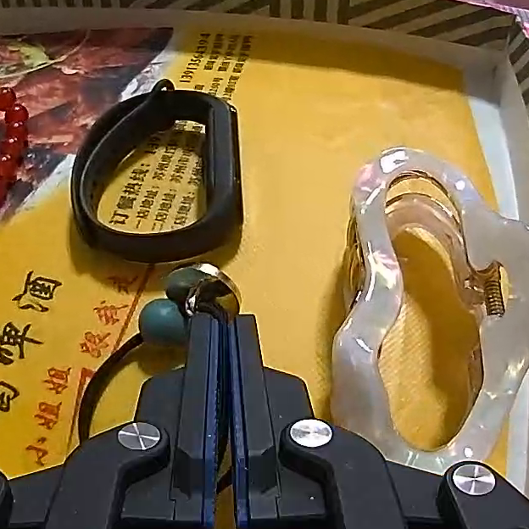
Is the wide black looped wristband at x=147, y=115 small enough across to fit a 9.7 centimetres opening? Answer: Yep.
